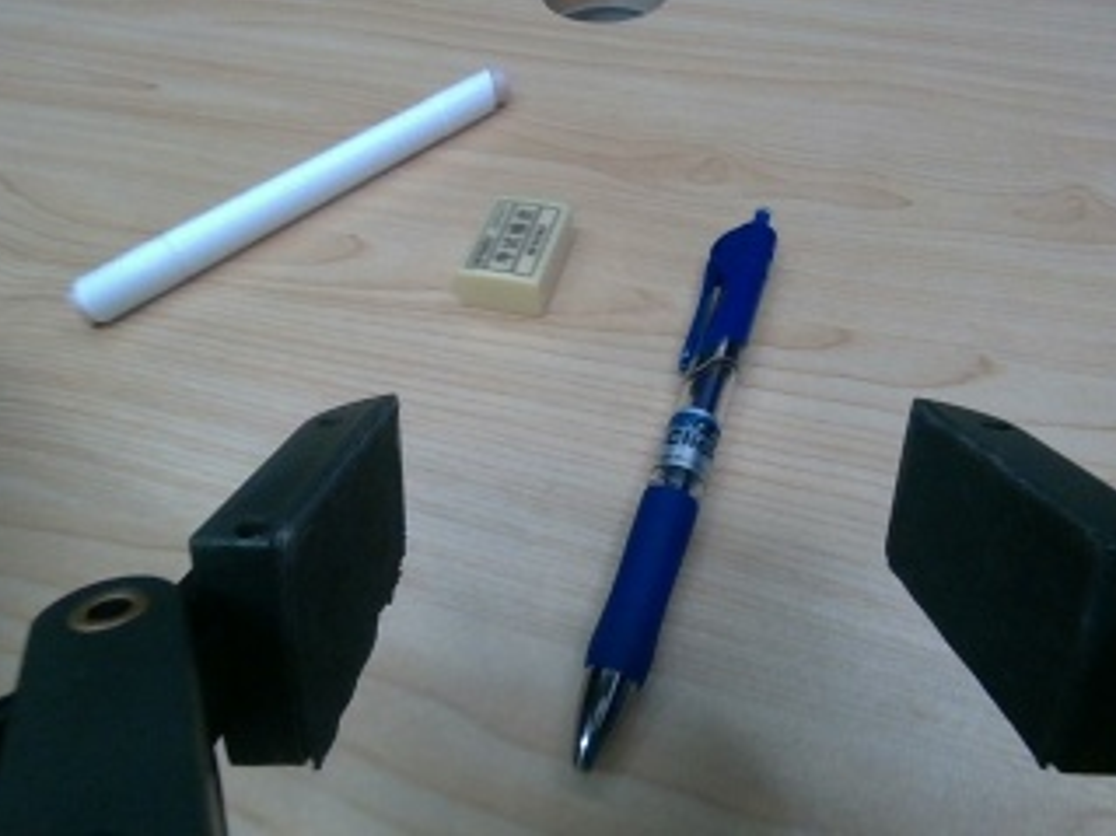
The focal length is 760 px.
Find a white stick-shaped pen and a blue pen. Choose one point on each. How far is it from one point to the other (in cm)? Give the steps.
White stick-shaped pen: pixel (288, 194), depth ≈ 21.7 cm
Blue pen: pixel (690, 470), depth ≈ 15.4 cm
Difference in the image plane ≈ 12.9 cm
Depth difference = 21.7 − 15.4 = 6.3 cm
Distance = √(difference in the image plane² + depth difference²) = √(12.9² + 6.3²) = 14.4 cm
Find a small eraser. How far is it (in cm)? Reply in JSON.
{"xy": [516, 257], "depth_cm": 19.2}
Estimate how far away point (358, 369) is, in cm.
18.8
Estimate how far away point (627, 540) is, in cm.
14.9
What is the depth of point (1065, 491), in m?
0.075
